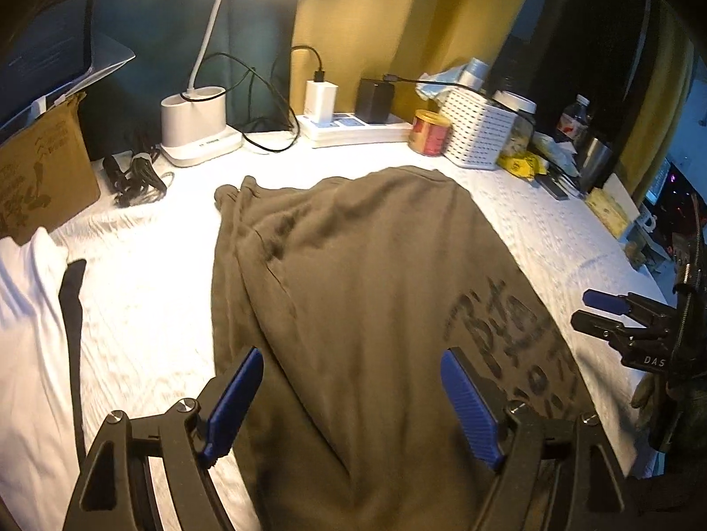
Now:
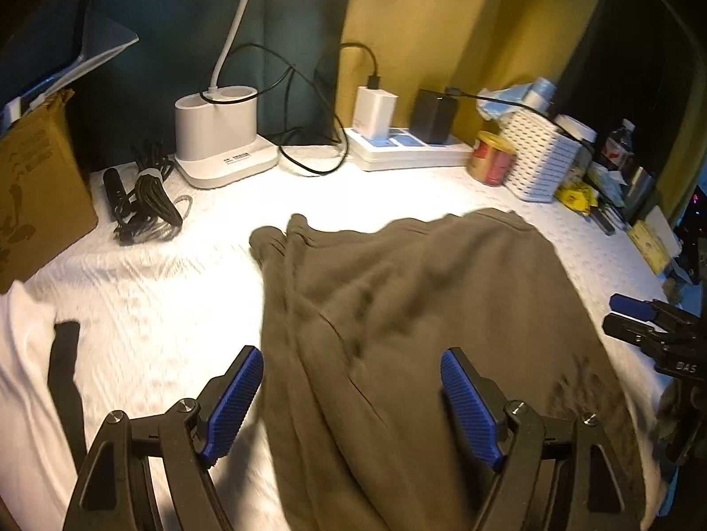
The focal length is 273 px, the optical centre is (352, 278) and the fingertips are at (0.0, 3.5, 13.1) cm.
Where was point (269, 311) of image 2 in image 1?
[222, 235]
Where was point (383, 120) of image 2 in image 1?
[327, 107]
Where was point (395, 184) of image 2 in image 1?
[336, 157]
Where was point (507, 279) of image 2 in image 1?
[415, 215]
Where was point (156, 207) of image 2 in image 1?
[147, 179]
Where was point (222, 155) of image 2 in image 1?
[198, 141]
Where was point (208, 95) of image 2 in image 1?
[187, 95]
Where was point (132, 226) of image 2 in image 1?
[128, 195]
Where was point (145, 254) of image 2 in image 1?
[138, 210]
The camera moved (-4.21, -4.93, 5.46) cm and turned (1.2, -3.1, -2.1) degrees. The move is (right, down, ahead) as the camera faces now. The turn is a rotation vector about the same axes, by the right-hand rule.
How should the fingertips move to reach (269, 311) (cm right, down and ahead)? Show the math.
In image 1: (222, 235)
Lens distortion: too large to triangulate
Depth by eye ≈ 13.9 cm
Right of the camera ≈ -4.4 cm
Down from the camera ≈ 1.8 cm
Offset = (right, down, depth) − fingertips = (-4.4, 1.8, 13.9) − (0.0, 3.5, 13.1) = (-4.4, -1.7, 0.8) cm
Between the fingers? maybe
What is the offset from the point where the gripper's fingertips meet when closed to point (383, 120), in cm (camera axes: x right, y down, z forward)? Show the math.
In image 1: (327, 107)
Lens distortion: too large to triangulate
Depth by eye ≈ 26.3 cm
Right of the camera ≈ 3.4 cm
Down from the camera ≈ -17.2 cm
Offset = (right, down, depth) − fingertips = (3.4, -17.2, 26.3) − (0.0, 3.5, 13.1) = (3.4, -20.7, 13.2) cm
Between the fingers? no
